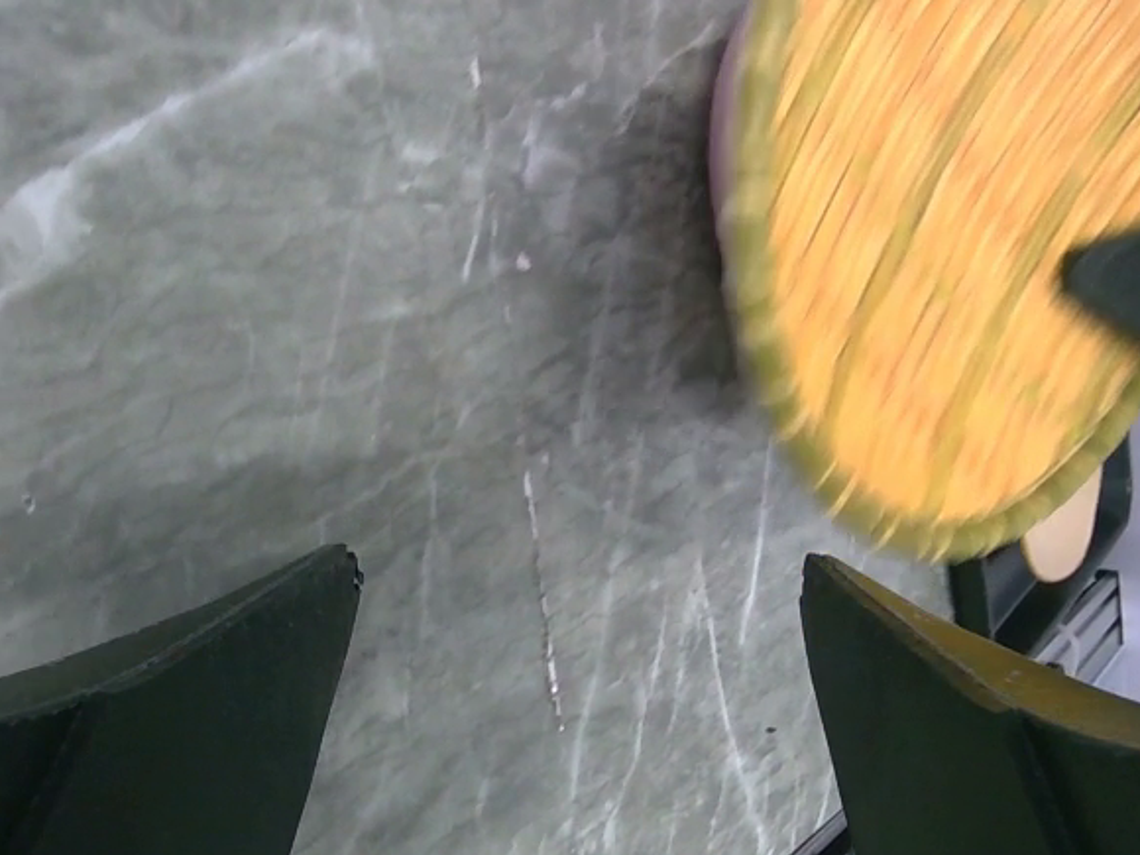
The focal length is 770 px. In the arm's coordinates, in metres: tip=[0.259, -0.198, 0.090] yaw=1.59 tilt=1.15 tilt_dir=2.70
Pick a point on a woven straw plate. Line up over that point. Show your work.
Woven straw plate: at (928, 148)
Going straight down, the gripper lands at: (381, 556)
Error right in the picture ≈ 0.061 m
Error up in the picture ≈ 0.092 m
Picture right, in the arm's axes = (cos(yaw), sin(yaw)) = (cos(1.59), sin(1.59)) = (-0.019, 1.000)
Picture up, in the arm's axes = (-sin(yaw), cos(yaw)) = (-1.000, -0.019)
Move = error right × picture right + error up × picture up = 0.061 × (-0.019, 1.000) + 0.092 × (-1.000, -0.019) = (-0.093, 0.059) m
New position = tip + move = (0.259, -0.198) + (-0.093, 0.059) = (0.166, -0.139) m
Length of the move = √((-0.093)² + 0.059²) = 0.110 m
Already lined up (within 0.02 m)? 0.110 ≥ 0.02, so no
